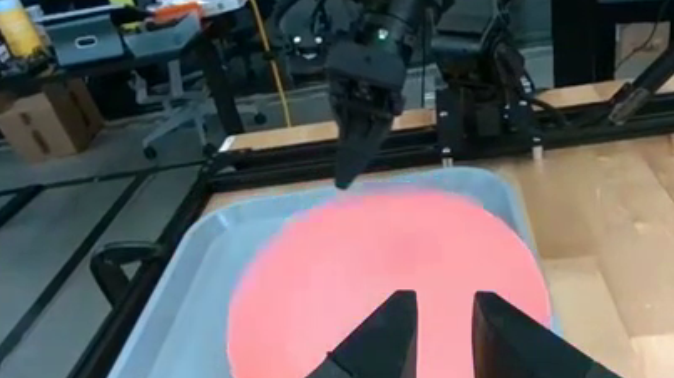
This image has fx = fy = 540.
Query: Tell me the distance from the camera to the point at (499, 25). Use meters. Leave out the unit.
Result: 0.57
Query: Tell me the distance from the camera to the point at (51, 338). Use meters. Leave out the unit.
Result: 1.92
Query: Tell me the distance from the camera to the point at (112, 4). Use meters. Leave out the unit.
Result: 2.04
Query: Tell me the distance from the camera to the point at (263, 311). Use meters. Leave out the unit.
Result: 0.45
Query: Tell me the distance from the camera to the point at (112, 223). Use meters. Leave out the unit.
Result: 2.54
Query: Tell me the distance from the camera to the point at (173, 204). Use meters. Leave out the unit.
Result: 2.57
